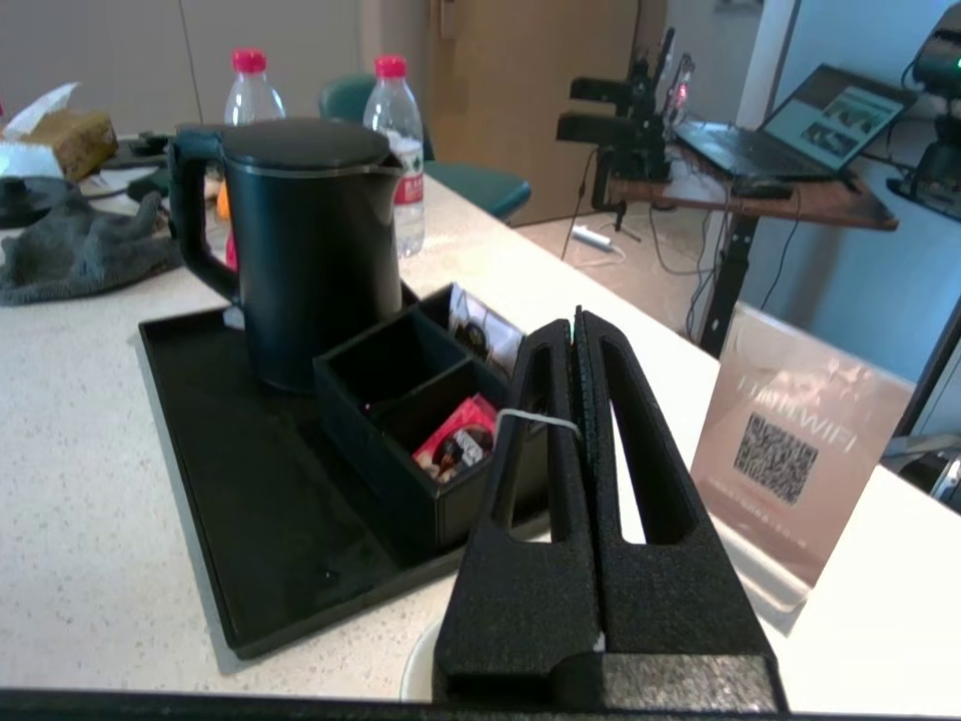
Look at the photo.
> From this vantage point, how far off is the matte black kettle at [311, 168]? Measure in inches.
I'd say 17.2 inches.
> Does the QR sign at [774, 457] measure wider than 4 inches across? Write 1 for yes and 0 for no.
0
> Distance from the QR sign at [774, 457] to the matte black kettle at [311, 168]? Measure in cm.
Approximately 35.2 centimeters.
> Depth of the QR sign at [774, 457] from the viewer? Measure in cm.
Looks like 37.6 centimeters.
